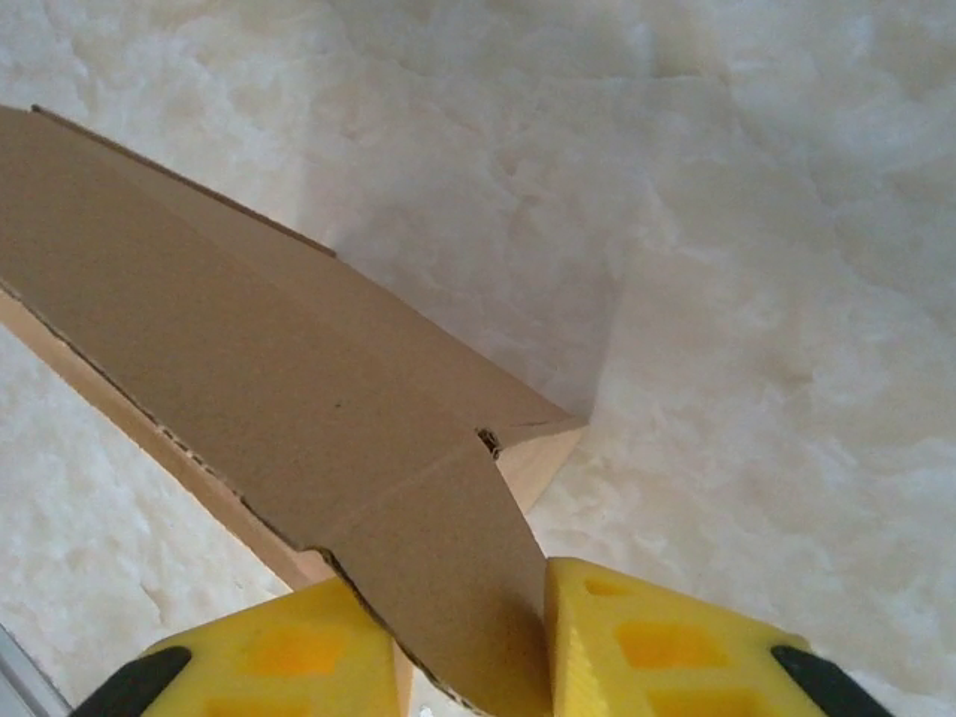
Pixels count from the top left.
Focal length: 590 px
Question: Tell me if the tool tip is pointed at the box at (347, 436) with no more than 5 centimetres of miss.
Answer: yes

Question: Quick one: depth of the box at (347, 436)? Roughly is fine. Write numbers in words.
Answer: nine centimetres

